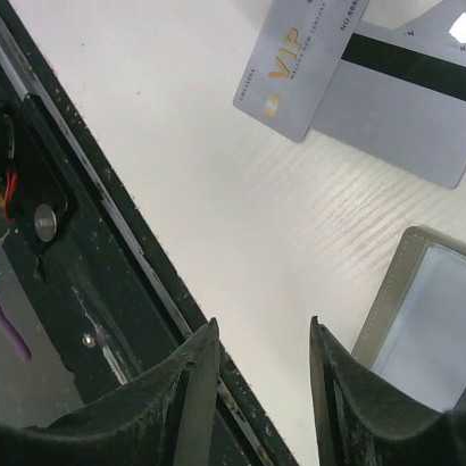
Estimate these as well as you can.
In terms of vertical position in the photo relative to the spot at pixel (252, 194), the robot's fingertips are further down.
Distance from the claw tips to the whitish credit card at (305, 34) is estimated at 165 mm.
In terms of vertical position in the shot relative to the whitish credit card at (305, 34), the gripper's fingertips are further down.
